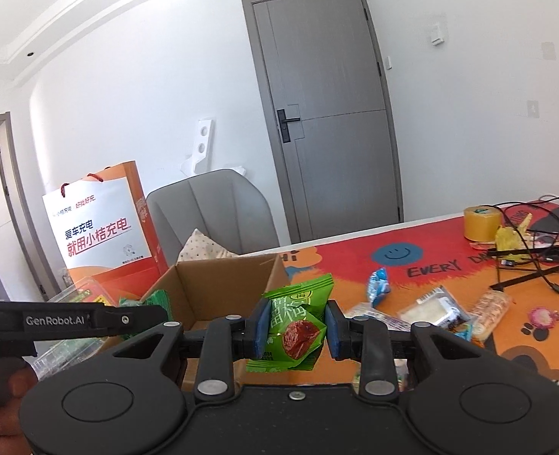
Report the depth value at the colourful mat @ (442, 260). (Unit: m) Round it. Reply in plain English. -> Estimated at 0.4 metres.
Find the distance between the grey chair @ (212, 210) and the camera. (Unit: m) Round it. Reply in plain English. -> That's 1.1 metres.
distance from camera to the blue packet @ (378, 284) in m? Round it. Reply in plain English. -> I'd estimate 0.4 metres.
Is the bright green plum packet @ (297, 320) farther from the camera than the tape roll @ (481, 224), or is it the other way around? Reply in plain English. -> The tape roll is more distant.
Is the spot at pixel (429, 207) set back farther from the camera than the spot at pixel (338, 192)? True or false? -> False.
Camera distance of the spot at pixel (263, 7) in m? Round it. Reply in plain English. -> It's 1.6 metres away.
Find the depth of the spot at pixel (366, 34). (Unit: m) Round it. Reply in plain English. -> Looks like 1.6 metres.
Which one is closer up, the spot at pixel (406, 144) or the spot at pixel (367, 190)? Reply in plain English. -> Should be the spot at pixel (406, 144).
